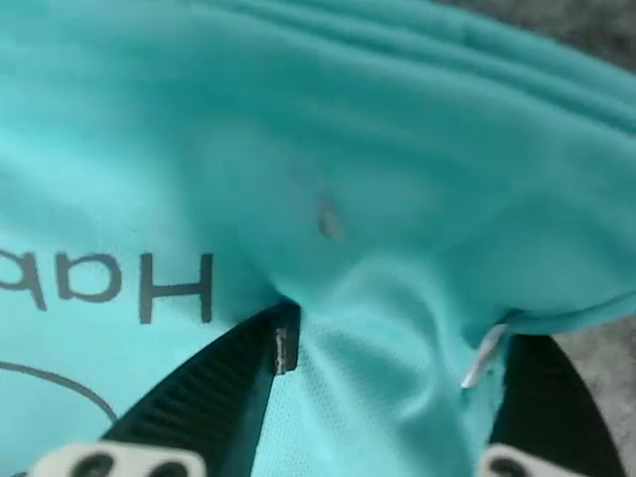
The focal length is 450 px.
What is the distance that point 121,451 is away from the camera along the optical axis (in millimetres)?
73

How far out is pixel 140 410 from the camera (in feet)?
0.28

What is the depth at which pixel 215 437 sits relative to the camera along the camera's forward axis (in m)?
0.08

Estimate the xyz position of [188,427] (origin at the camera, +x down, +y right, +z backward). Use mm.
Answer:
(35, -23, -83)

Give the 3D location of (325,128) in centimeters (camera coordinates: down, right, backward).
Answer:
(-2.5, 0.3, -10.7)

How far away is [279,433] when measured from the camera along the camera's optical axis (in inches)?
5.42

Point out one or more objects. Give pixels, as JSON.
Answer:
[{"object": "teal shirt", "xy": [299, 149]}]

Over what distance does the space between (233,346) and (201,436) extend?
27mm

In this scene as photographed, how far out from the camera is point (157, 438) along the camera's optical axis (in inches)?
3.13

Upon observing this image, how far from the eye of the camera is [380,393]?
0.13m

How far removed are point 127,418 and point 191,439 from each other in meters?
0.01

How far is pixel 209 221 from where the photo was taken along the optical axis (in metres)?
0.12

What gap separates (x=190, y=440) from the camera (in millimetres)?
81
